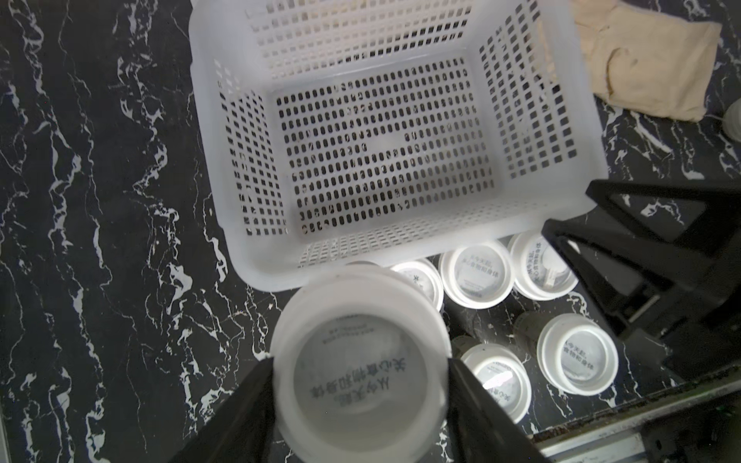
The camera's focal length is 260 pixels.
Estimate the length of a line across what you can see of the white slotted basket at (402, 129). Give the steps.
Actual size ≈ 35.6 cm
Edges: (204, 151), (587, 79)
Size in the image = √((587 - 204)² + (151 - 79)²) = 390 px
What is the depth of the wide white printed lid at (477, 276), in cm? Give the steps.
Actual size ≈ 6.8 cm
Edges: (443, 285), (511, 268)
Size in the image = √((511 - 443)² + (285 - 268)²) = 70 px
Distance = focal length · actual size / size in the image = 260 · 6.8 / 70 = 25.3 cm
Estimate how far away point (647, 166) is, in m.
0.346
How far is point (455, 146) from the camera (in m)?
0.331
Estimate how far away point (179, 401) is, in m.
0.312
